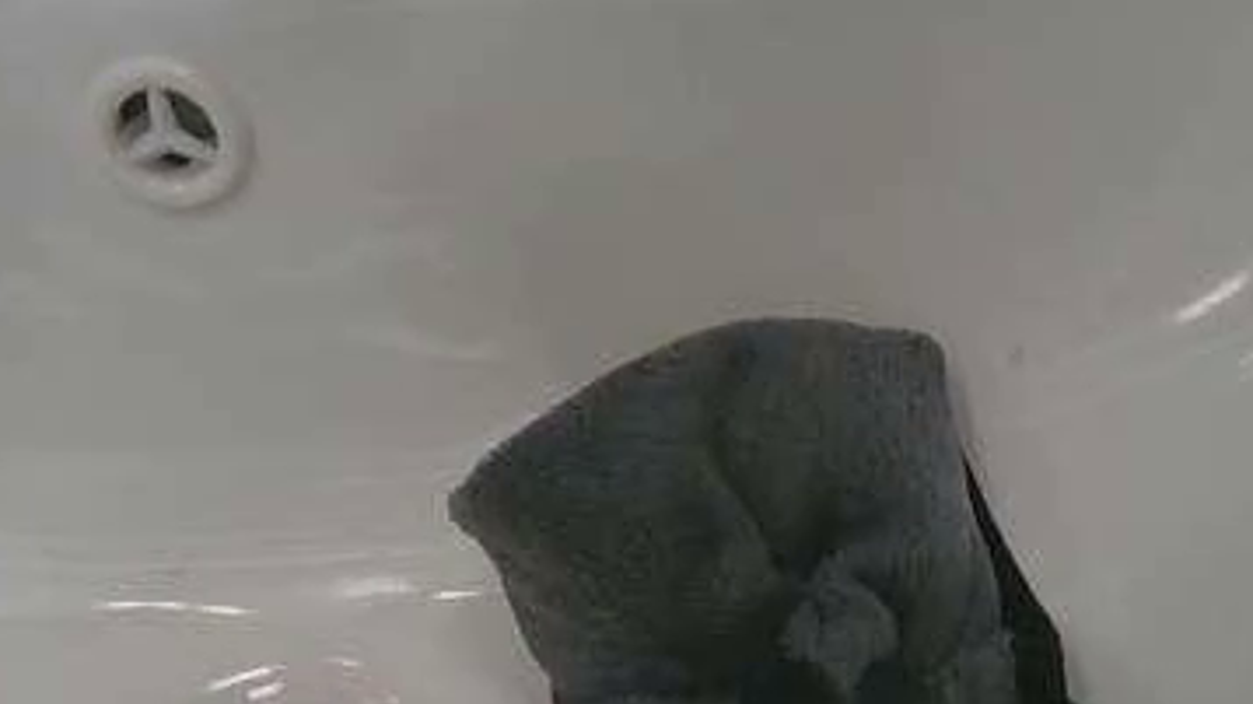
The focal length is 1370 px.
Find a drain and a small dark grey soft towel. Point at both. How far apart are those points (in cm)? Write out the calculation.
Drain: pixel (180, 145), depth ≈ 23.7 cm
Small dark grey soft towel: pixel (740, 530), depth ≈ 22.3 cm
Offset in the image plane ≈ 11.8 cm
Depth offset = 23.7 - 22.3 = 1.4 cm
Distance = sqrt(offset in the image plane^2 + depth offset^2) = sqrt(11.8^2 + 1.4^2) = 11.9 cm
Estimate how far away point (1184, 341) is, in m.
0.243
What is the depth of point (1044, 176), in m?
0.232
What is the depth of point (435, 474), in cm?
26.8
